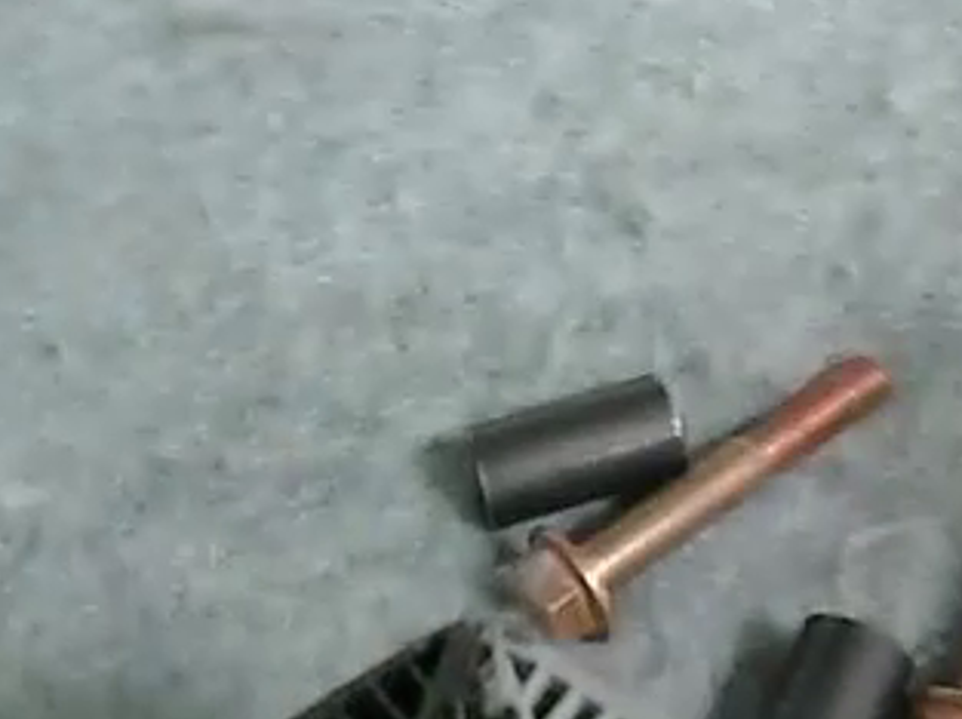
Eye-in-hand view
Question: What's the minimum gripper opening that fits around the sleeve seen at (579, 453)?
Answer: 0.017 meters

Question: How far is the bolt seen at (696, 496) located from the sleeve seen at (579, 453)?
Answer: 0.019 meters

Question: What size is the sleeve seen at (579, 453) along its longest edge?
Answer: 0.034 meters

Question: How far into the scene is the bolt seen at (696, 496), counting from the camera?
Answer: 0.216 meters

